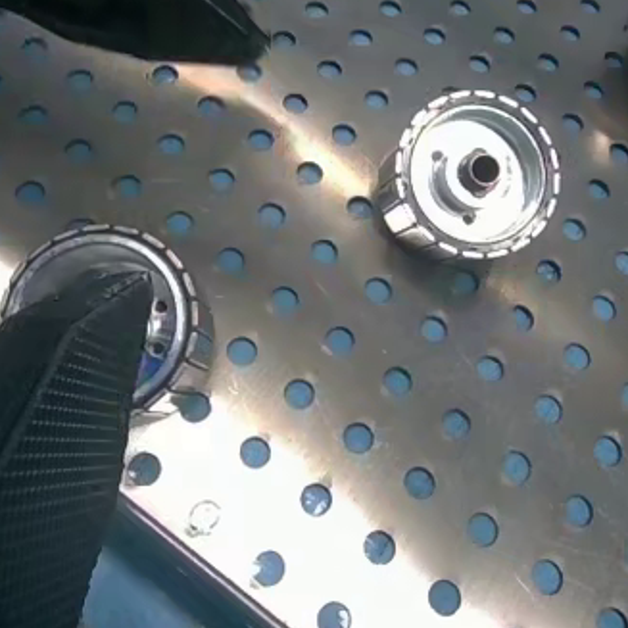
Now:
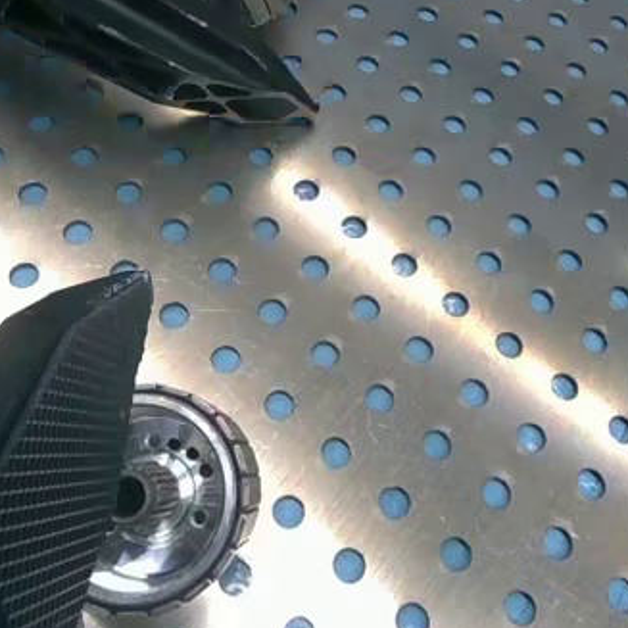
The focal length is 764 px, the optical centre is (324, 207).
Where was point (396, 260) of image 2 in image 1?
[336, 129]
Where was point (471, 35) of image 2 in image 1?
out of view
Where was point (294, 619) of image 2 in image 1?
[251, 436]
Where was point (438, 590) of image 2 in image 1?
[382, 409]
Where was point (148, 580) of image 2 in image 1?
hidden
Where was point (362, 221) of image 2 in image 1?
[303, 97]
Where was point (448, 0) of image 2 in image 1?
out of view
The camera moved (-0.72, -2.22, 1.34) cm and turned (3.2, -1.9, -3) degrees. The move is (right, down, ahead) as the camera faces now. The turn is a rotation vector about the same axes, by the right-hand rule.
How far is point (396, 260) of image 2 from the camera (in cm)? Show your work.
Match in image 1: (336, 129)
Lens distortion: small
Without the rotation = (336, 129) rotated by (-3.2, 1.9, 3) degrees = (364, 173)
Parallax in y = 173 − 260 = -87 px
Pixels from centre = 173 − 207 = -34 px
Depth = (focal length × move down − pixels from centre × move ahead) ÷ parallax = (764 × (-2.22) − (-34) × 1.34) ÷ (-87) = (-1696.08 − (-45.56)) ÷ (-87) = -1650.52 ÷ (-87) = 19.0 cm
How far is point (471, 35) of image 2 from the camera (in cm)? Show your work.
Match in image 1: out of view, so can't triangulate
Estimated depth ≈ 24.3 cm
